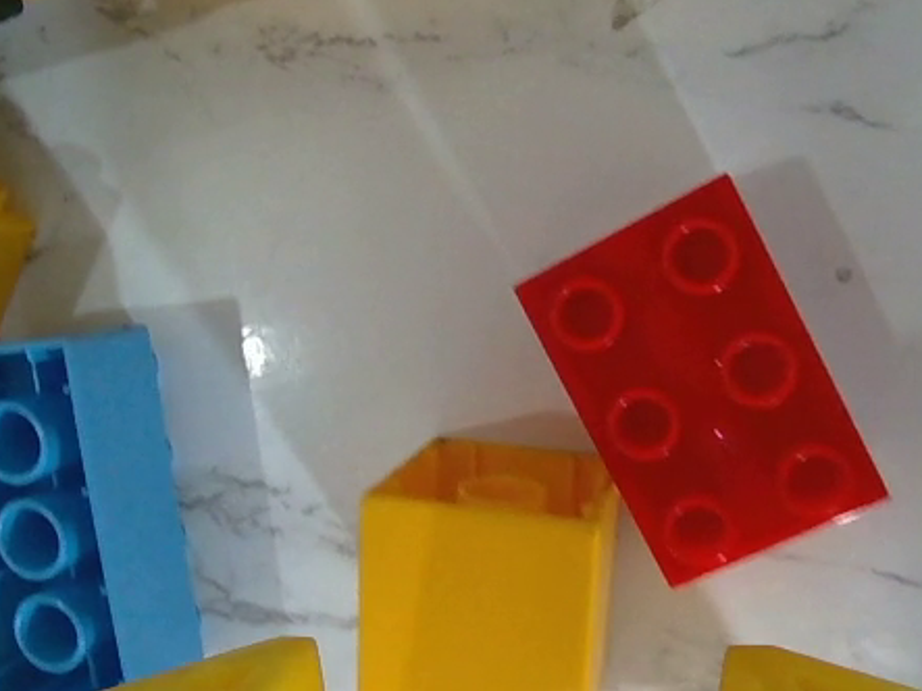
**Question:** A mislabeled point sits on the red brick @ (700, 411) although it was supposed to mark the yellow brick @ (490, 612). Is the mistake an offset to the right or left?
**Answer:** Right

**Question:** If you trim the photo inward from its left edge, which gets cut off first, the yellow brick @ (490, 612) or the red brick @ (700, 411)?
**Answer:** The yellow brick

